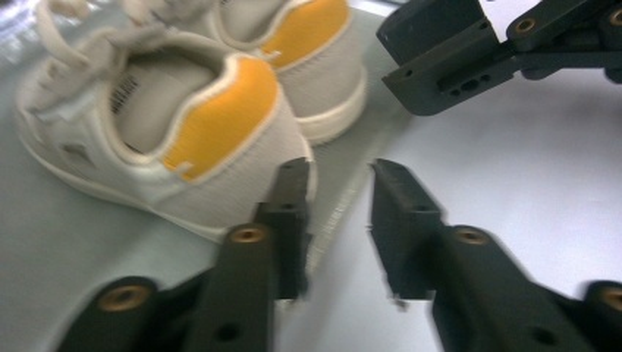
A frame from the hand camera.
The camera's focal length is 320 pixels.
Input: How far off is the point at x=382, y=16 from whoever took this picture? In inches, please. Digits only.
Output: 8.7
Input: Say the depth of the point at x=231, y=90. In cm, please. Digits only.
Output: 10.1
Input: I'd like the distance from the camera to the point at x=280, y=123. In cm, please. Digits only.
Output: 10.5
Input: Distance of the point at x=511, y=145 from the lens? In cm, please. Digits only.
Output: 15.9
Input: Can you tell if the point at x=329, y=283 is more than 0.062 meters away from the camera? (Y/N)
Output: Y
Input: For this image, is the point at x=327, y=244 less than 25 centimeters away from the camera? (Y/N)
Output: Y
